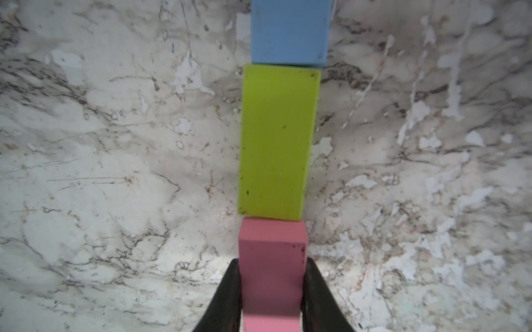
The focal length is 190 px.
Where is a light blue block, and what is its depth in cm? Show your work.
Position in the image: (289, 23)
Opposite edges: (251, 33), (328, 33)
Apparent size = 328 - 251 = 77 px
True size ≈ 2.8 cm
Distance = focal length * true size / apparent size = 190 * 2.8 / 77 = 6.9 cm
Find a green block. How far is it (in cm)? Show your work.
Position in the image: (281, 89)
Opposite edges: (241, 139), (311, 145)
Apparent size = sqrt((311 - 241)^2 + (145 - 139)^2) = 70 px
True size ≈ 2.9 cm
Distance = focal length * true size / apparent size = 190 * 2.9 / 70 = 7.9 cm
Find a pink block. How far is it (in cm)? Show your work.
Position in the image: (272, 241)
Opposite edges: (240, 274), (304, 274)
Apparent size = 304 - 240 = 64 px
True size ≈ 2.7 cm
Distance = focal length * true size / apparent size = 190 * 2.7 / 64 = 8.0 cm
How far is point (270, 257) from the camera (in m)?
0.079
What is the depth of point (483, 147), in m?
0.087
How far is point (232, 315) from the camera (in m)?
0.070
